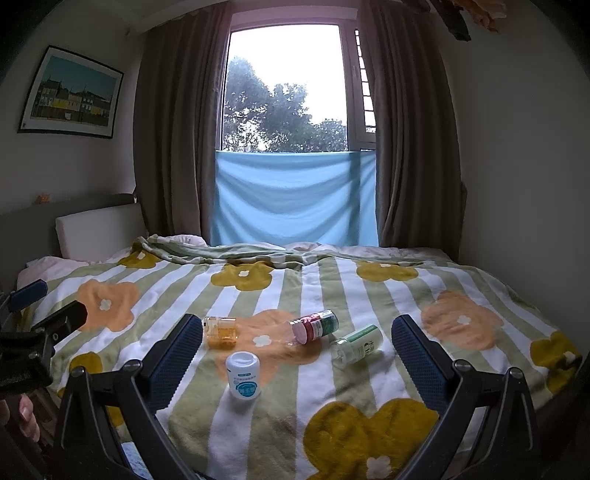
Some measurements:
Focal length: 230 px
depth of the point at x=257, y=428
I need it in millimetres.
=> around 278 millimetres
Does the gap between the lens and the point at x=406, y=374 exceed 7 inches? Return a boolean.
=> true
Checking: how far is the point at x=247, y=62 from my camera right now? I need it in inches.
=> around 46.5 inches
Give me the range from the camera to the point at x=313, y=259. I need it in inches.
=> around 38.3 inches
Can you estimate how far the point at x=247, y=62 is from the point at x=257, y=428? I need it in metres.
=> around 1.887 metres
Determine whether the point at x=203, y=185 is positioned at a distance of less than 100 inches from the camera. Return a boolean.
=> true
